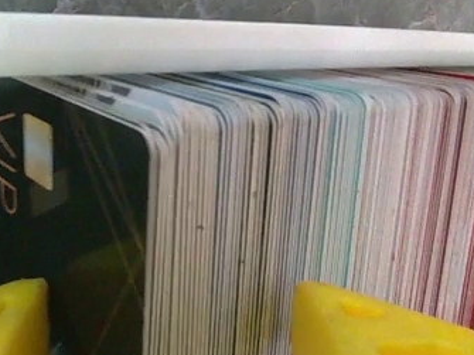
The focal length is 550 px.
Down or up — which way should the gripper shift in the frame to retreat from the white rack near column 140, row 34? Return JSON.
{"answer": "down"}

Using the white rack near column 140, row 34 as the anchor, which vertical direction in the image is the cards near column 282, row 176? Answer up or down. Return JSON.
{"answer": "down"}

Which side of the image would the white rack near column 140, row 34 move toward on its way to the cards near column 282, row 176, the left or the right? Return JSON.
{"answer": "right"}

